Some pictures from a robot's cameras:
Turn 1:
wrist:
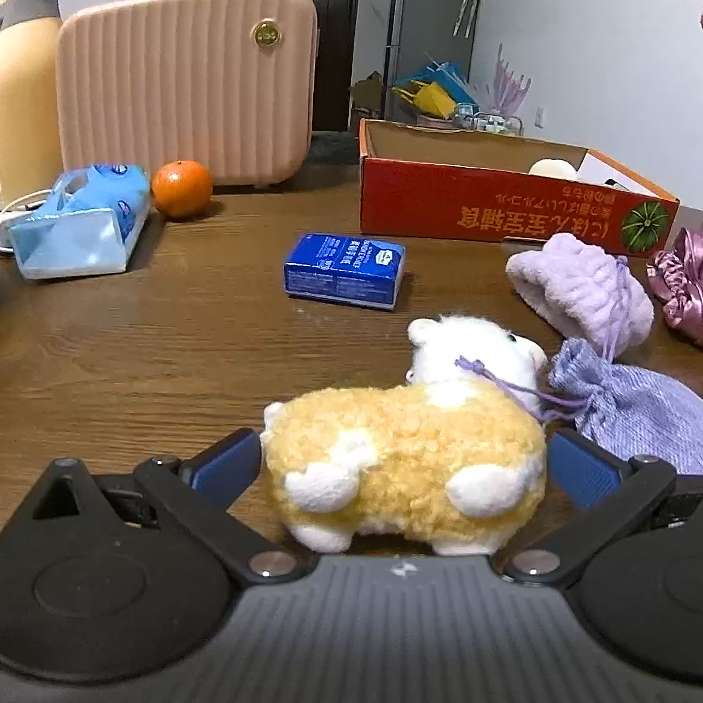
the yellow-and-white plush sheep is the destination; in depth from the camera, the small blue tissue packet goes closer
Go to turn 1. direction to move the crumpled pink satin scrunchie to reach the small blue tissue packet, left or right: left
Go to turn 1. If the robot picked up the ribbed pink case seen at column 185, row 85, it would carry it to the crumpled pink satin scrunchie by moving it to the right in the frame.
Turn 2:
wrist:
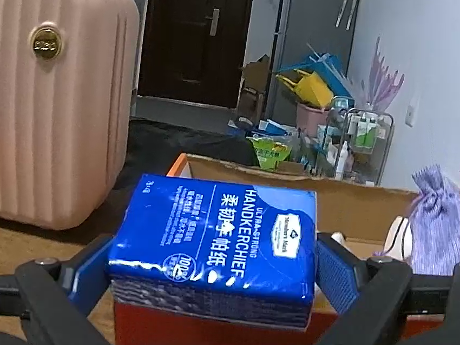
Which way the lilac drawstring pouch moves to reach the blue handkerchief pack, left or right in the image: left.
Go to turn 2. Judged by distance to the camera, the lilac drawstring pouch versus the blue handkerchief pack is farther.
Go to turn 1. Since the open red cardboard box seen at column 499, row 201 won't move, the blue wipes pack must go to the right in the image to meet it.
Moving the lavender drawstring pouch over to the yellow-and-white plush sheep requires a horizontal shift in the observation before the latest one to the left.
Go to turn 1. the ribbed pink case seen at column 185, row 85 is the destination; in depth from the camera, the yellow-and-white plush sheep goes farther
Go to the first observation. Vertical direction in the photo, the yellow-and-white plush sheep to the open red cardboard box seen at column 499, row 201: up.
